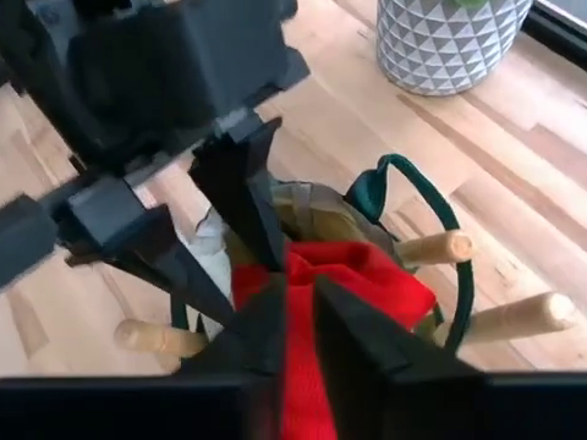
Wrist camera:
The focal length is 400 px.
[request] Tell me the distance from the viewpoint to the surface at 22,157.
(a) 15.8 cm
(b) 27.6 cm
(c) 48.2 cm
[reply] c
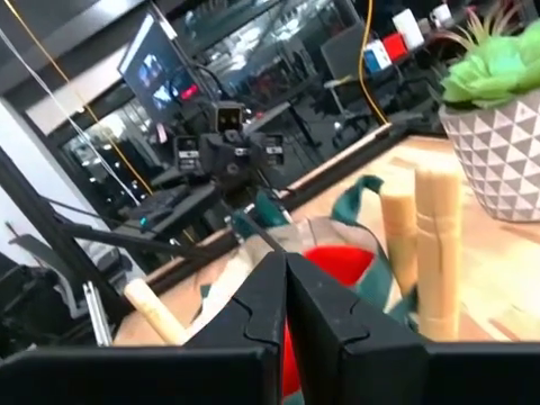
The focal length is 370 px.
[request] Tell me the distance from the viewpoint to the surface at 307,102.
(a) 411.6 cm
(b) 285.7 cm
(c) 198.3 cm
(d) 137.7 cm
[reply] a
